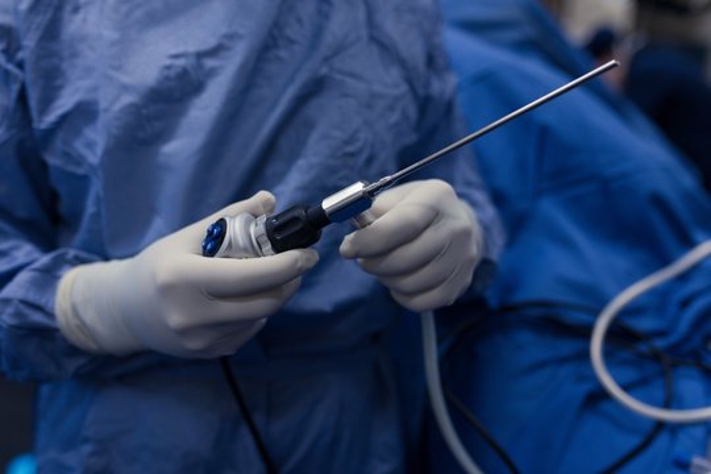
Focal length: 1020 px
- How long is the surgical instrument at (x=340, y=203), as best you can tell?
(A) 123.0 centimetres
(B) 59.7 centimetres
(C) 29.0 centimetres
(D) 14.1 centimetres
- C
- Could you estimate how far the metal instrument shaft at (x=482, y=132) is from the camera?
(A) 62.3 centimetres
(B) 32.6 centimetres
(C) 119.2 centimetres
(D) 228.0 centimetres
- A
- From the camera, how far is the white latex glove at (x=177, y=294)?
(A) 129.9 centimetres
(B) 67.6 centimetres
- B
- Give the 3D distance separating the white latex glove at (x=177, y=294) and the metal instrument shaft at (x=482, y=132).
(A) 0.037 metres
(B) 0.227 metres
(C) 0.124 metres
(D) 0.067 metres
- B
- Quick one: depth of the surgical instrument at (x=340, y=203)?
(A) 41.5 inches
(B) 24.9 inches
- B
